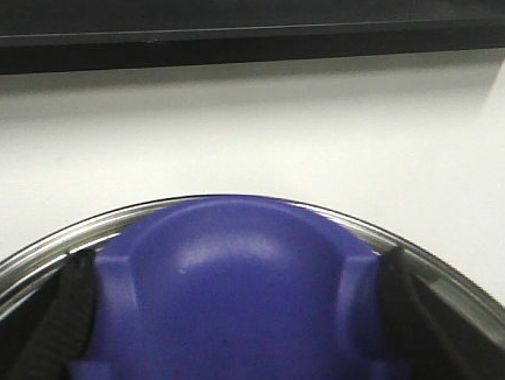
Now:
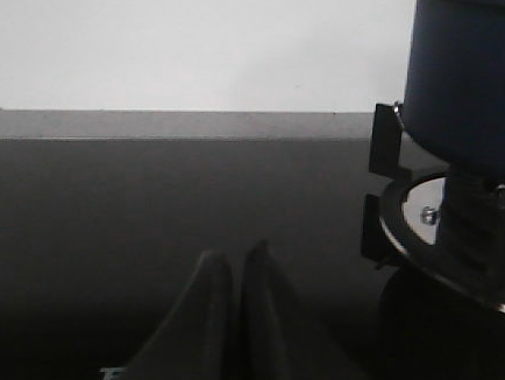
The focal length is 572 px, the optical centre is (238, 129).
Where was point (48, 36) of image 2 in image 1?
out of view
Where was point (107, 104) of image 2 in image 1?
out of view
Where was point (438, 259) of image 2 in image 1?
out of view
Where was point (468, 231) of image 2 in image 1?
out of view
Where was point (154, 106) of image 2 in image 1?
out of view
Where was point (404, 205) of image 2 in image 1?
out of view
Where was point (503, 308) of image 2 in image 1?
out of view
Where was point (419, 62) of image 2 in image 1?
out of view
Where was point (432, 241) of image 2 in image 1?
out of view
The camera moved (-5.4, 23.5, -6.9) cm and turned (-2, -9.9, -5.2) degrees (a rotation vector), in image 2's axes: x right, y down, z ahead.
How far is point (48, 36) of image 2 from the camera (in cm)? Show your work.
Match in image 1: out of view, so can't triangulate
Depth by eye ~ 53.6 cm
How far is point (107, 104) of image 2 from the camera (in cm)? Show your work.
Match in image 1: out of view, so can't triangulate
Depth by eye ~ 56.3 cm
